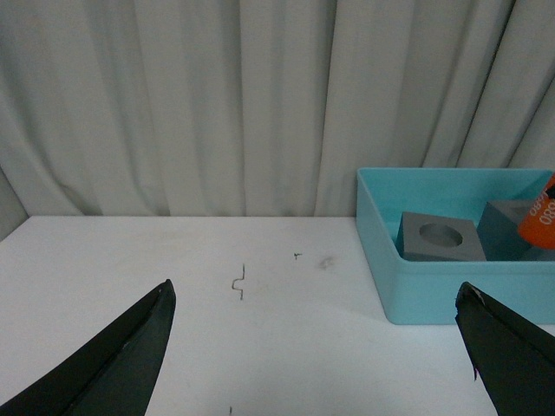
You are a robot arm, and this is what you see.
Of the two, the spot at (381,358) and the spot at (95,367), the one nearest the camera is the spot at (95,367).
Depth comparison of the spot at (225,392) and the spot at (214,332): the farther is the spot at (214,332).
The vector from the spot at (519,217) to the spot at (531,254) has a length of 2.1 inches.
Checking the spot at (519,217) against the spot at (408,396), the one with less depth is the spot at (408,396).
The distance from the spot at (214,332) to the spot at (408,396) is 8.5 inches.
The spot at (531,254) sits 16.7 inches from the camera.
